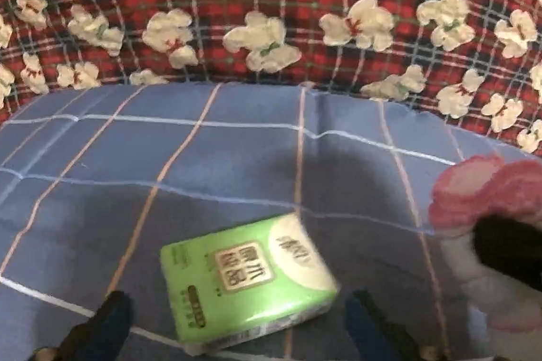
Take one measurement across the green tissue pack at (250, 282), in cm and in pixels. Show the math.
Real span ≈ 6.7 cm
Edge pixels: (171, 303), (324, 263)
Span in pixels = √((324 − 171)² + (303 − 263)²) = 158 px
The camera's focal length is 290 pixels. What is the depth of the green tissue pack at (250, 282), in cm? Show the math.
Depth = focal length × real span ÷ span in pixels = 290 × 6.7 ÷ 158 = 12.3 cm
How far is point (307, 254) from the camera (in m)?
0.12
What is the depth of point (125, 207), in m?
0.17
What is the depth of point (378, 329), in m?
0.08
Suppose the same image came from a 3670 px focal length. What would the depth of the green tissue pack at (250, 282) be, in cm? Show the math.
Depth = focal length × real span ÷ span in pixels = 3670 × 6.7 ÷ 158 = 155.6 cm
